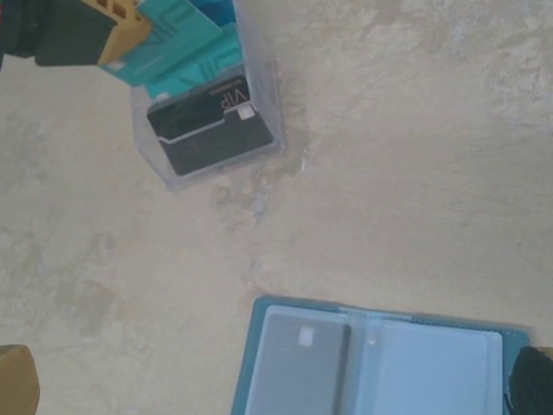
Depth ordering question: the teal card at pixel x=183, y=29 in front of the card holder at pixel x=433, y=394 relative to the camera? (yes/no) no
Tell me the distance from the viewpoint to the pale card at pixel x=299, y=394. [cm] 27.7 cm
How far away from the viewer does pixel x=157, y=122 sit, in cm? 36.1 cm
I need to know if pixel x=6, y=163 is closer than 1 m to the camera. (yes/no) yes
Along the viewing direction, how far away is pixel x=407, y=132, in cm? 31.8 cm
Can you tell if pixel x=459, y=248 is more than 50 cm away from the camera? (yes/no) no
